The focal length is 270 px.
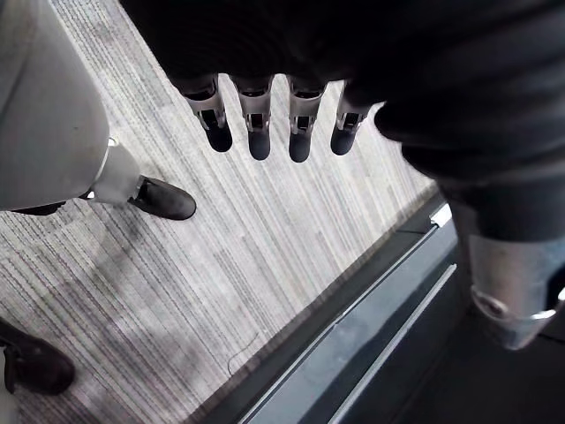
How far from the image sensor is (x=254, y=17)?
6.1cm

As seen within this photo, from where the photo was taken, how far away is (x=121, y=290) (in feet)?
1.699

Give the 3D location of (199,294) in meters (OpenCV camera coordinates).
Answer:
(-0.201, 0.164, 0.593)

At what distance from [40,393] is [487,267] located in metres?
0.667

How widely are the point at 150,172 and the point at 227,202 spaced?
0.542ft

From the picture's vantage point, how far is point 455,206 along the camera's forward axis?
0.082 meters

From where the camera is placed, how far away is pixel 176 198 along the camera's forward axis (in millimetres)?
525

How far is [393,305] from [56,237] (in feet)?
2.407

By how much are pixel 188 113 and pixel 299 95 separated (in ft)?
1.702

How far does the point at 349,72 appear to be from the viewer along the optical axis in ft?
0.220

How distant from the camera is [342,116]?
0.136m

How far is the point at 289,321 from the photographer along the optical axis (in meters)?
0.699

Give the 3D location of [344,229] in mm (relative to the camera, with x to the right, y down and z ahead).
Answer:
(158, 27, 789)

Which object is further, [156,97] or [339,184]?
[339,184]

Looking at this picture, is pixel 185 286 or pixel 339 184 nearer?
pixel 185 286

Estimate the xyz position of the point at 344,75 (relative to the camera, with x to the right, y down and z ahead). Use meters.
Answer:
(0.014, -0.038, 0.070)

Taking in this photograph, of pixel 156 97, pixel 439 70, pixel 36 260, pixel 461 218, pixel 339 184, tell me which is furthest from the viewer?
pixel 339 184

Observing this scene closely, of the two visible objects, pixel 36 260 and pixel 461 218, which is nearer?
pixel 461 218

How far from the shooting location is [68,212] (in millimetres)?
475

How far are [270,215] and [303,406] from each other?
1.376ft

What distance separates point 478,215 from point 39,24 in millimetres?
195

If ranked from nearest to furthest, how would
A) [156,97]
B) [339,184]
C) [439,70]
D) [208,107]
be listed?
1. [439,70]
2. [208,107]
3. [156,97]
4. [339,184]

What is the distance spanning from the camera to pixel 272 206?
26.49 inches
